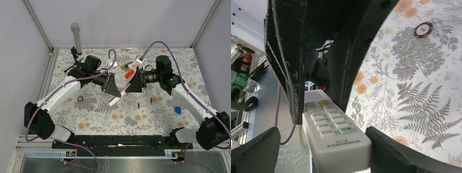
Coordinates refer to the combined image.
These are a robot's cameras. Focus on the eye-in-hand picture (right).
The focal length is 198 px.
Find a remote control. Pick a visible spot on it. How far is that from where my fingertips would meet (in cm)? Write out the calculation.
Where the fingertips would meet: pixel (322, 129), depth ≈ 14.9 cm
Remote control: pixel (334, 144), depth ≈ 11.9 cm
Ahead = object depth − fingertip depth = 11.9 − 14.9 = -3.0 cm
Right of the fingertips ≈ 0.7 cm
Down from the fingertips ≈ 0.5 cm
Straight-line distance = √(ahead² + right² + down²) = √((-3.0)² + 0.7² + 0.5²) = 3.1 cm
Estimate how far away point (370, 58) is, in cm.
51.6
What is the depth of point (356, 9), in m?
0.15
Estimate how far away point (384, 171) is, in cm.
10.1
